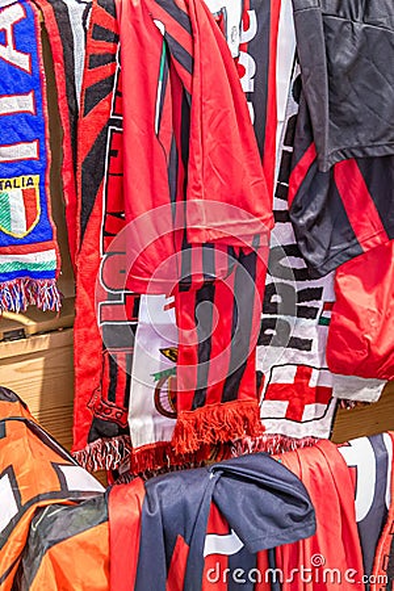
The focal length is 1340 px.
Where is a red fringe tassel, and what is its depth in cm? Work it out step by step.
Position in the image: (216, 426)
Edge pixels: (172, 437), (259, 414)
Size in the image = √((259 − 172)² + (437 − 414)²) = 90 px
Actual size ≈ 17.5 cm
Distance = focal length × actual size ÷ size in the image = 1340 × 17.5 ÷ 90 = 260.6 cm
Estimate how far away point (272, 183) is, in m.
2.500
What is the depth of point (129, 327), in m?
2.521
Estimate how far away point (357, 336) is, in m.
2.596
